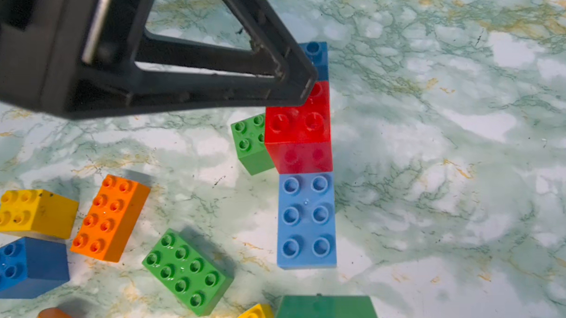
right or left: where does the green square brick @ (248, 128) have to go to get to the yellow brick @ (35, 213)?
left
Someone wants to drag the yellow brick @ (35, 213) to the green end brick @ (196, 281). Do they drag it right or left in the picture?
right
In this photo, which way must the yellow brick @ (35, 213) travel vertically to reach the green end brick @ (196, 281): up or down?
down
To land on the yellow brick @ (35, 213), should the green square brick @ (248, 128) move up or down on screen?
down
